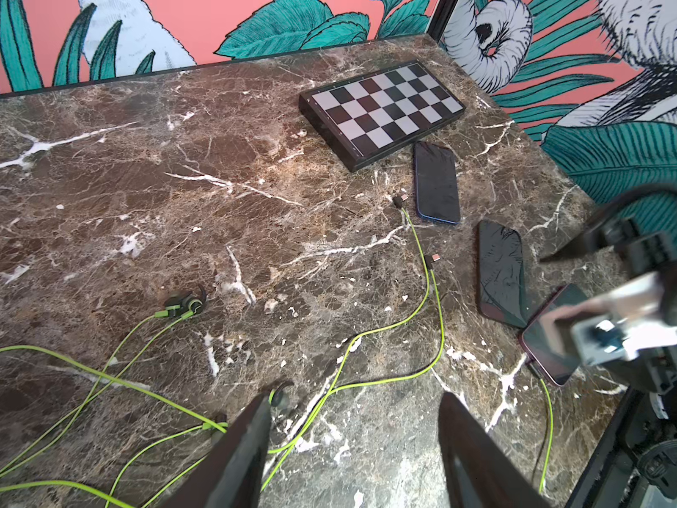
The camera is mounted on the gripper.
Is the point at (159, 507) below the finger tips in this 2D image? Yes.
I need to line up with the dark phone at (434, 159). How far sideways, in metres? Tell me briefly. From here, 0.137 m to the right.
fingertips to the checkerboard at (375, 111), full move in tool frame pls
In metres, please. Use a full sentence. The checkerboard is 0.036 m to the right, 0.061 m up and 0.442 m forward.
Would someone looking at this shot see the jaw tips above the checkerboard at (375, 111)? No.
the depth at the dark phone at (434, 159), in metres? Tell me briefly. 0.479 m or so.
